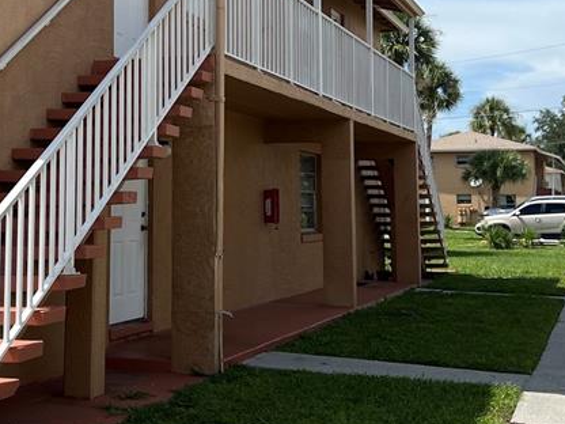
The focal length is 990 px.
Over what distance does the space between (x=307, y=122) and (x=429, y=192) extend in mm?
7486

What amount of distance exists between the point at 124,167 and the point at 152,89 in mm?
800

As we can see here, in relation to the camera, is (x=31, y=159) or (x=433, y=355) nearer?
(x=31, y=159)

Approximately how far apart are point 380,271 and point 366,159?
2.15 meters

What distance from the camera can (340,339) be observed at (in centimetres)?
1086

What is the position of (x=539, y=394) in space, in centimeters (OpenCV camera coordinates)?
(204, 144, 848)

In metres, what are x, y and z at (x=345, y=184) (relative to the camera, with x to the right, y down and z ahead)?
(0.80, -0.37, 12.93)

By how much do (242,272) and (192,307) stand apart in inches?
182

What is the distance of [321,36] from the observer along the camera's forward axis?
1218 cm

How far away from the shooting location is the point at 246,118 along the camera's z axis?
13.3m

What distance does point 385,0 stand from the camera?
1852 cm

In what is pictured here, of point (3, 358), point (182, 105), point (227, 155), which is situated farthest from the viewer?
point (227, 155)

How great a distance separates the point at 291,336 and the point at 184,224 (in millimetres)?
2633

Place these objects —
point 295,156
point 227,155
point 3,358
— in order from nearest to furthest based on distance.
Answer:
point 3,358, point 227,155, point 295,156

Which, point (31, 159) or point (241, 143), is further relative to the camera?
point (241, 143)

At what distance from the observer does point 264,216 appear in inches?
560

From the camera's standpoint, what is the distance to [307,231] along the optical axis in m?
16.7

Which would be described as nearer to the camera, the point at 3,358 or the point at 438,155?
the point at 3,358

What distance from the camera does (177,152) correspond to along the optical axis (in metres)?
8.83

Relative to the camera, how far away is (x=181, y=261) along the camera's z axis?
8797mm

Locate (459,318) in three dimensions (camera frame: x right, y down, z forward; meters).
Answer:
(2.18, 1.30, 12.97)

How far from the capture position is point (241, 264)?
13.3m

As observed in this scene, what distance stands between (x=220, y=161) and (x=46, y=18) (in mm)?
1973
